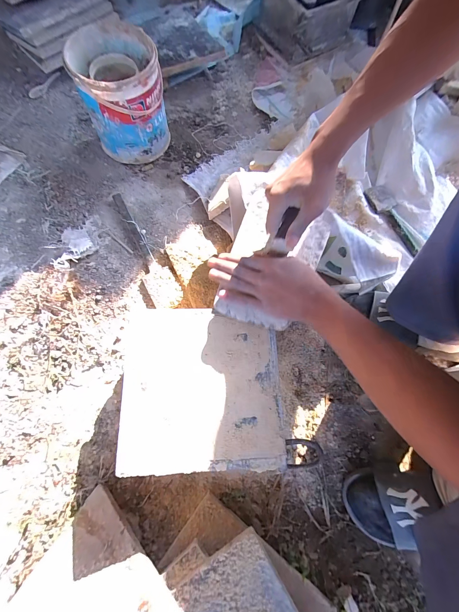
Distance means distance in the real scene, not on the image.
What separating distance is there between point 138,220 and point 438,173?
0.817 metres

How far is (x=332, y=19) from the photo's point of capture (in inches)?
30.55

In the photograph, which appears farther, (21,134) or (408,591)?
(21,134)

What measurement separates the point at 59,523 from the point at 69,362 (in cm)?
26.2

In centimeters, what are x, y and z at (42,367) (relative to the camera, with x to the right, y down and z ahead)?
(-36.6, 11.9, 50.2)

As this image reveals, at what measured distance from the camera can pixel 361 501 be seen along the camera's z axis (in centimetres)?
43.6

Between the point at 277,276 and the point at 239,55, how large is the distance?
0.861 metres

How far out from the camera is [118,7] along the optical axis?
2.519 feet

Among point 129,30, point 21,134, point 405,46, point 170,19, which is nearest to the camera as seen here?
point 405,46

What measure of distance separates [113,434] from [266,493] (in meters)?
0.294

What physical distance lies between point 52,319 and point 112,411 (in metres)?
0.221

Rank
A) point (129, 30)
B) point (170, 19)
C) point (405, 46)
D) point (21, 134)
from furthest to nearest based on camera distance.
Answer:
point (170, 19) → point (21, 134) → point (129, 30) → point (405, 46)

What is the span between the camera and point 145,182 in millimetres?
646

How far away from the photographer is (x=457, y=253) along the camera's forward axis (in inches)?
13.33

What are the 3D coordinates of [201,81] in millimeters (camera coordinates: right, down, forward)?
(-83, -660, 756)

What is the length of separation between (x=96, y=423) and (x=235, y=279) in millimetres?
367

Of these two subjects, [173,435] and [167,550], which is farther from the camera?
[167,550]

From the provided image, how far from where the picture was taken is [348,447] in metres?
0.482

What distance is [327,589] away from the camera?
40.6 centimetres

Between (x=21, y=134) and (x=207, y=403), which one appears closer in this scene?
(x=207, y=403)

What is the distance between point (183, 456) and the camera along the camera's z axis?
1.129ft

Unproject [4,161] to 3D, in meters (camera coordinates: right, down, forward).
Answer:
(-0.560, -0.358, 0.639)

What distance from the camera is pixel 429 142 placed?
0.730 meters
